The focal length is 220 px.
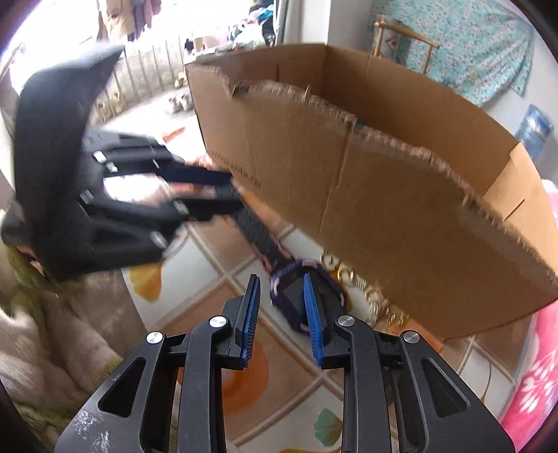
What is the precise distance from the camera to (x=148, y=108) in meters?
1.409

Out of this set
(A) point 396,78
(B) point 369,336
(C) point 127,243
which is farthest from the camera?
(A) point 396,78

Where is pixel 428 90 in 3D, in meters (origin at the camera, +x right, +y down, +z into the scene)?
(0.166, -0.161, 0.167)

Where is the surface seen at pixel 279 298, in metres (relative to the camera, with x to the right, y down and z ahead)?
(-0.004, 0.041, 0.124)

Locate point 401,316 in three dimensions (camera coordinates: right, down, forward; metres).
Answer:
(0.078, 0.059, 0.120)

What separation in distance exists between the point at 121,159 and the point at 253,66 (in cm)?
15.7

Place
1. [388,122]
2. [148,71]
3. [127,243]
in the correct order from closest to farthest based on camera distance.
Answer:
[127,243]
[388,122]
[148,71]

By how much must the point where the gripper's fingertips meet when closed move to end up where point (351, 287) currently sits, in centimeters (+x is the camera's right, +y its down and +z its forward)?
(4.2, 0.2, 0.4)

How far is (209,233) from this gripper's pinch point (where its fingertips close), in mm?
72

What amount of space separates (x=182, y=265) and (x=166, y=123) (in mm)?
1494

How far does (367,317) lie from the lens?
123mm

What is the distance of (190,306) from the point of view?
0.404ft

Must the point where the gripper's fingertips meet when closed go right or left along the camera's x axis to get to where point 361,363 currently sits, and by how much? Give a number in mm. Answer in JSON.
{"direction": "right", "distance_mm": 23}

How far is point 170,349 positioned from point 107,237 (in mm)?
71

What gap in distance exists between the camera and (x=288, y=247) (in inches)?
5.98

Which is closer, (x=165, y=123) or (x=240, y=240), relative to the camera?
(x=240, y=240)

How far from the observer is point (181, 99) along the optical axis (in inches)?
47.75

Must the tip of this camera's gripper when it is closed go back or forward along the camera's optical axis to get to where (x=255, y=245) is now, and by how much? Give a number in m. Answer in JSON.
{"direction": "forward", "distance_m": 0.021}

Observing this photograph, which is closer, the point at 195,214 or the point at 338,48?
the point at 195,214

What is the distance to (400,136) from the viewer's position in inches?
9.24

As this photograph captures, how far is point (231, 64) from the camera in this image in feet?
0.513

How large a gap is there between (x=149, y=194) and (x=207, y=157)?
2.85 inches

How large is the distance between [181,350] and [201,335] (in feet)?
0.037

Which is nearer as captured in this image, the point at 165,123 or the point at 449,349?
the point at 449,349

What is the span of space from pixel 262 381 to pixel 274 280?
0.064 meters

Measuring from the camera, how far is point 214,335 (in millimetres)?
68

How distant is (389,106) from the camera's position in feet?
0.719
